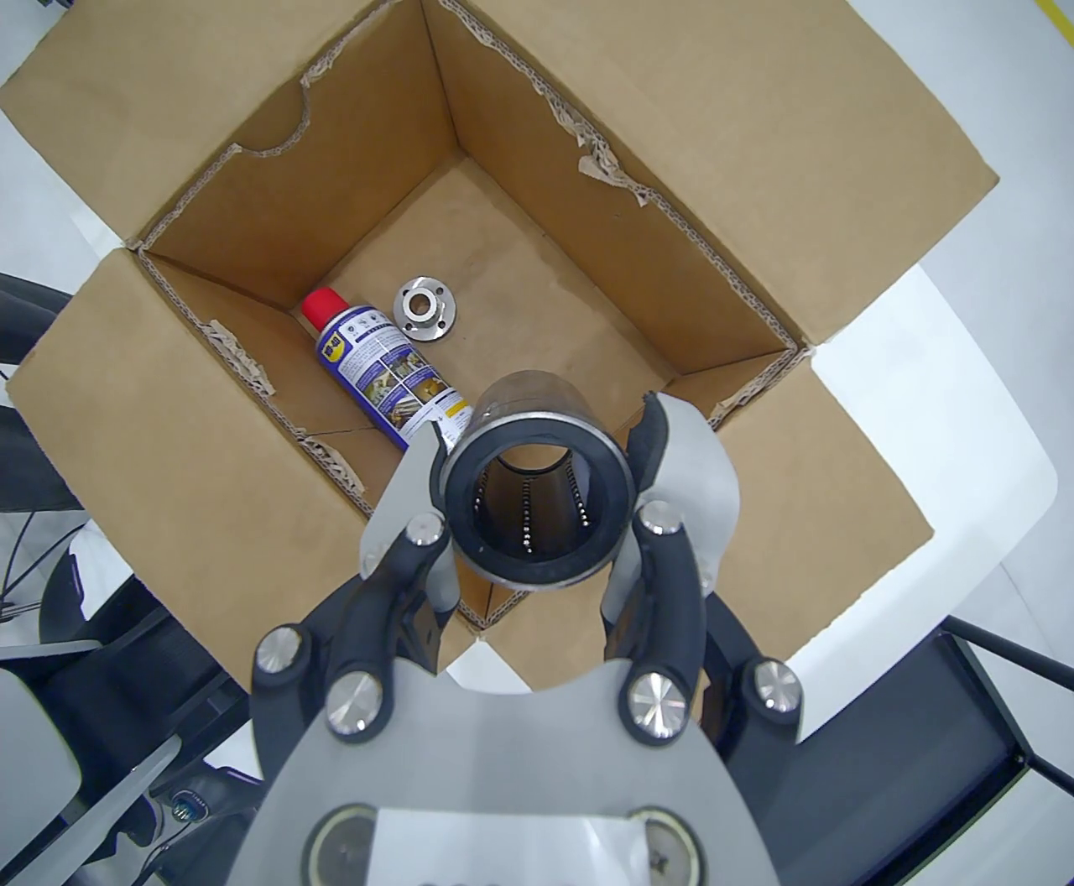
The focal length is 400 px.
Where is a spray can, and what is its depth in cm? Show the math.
Location: (363, 349)
Edge pixels: (353, 396), (409, 343)
Size in the image = sqrt((409 - 353)^2 + (396 - 343)^2) = 77 px
Physical size ≈ 6.0 cm
Distance from the camera = focal length * physical size / size in the image = 400 * 6.0 / 77 = 31.2 cm
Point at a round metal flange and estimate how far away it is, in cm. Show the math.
Location: (423, 309)
Edge pixels: (424, 276), (424, 341)
Size in the image = 341 - 276 = 65 px
Physical size ≈ 5.7 cm
Distance from the camera = focal length * physical size / size in the image = 400 * 5.7 / 65 = 35.1 cm
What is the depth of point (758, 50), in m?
0.176
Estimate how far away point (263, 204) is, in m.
0.259
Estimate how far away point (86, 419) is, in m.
0.214
